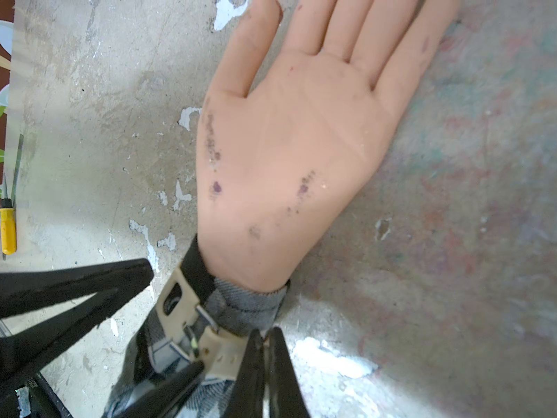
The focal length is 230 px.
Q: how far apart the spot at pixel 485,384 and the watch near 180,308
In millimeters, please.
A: roughly 125 millimetres
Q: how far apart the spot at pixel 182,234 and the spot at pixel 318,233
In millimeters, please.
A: roughly 123 millimetres
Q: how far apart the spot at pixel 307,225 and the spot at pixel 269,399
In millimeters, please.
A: roughly 54 millimetres
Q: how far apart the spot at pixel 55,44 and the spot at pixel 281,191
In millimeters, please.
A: roughly 449 millimetres
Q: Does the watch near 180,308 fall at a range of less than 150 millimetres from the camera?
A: yes
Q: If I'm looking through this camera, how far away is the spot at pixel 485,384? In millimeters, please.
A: roughly 97 millimetres
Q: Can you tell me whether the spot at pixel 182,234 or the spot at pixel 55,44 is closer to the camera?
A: the spot at pixel 182,234
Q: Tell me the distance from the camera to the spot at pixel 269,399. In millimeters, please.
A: roughly 67 millimetres
